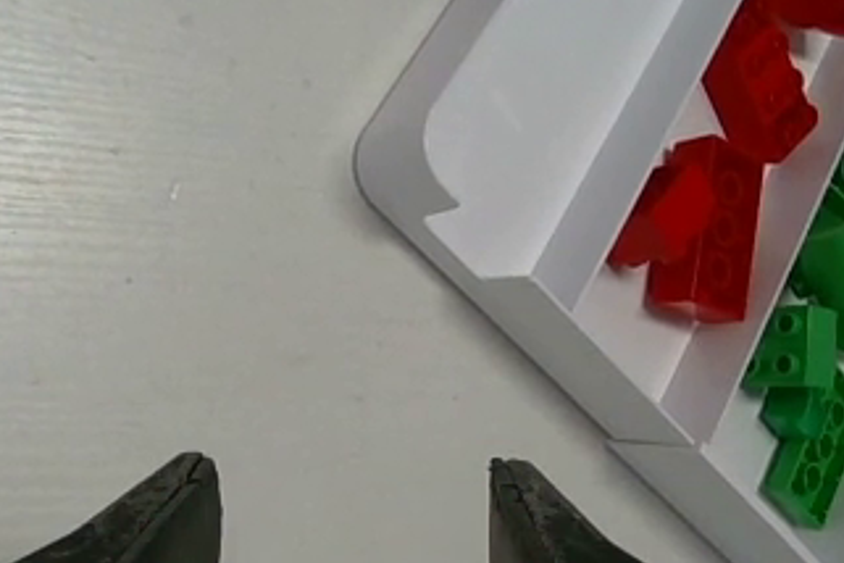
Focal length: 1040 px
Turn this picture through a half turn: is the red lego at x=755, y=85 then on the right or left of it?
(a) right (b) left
b
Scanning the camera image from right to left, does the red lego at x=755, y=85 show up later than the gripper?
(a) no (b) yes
a
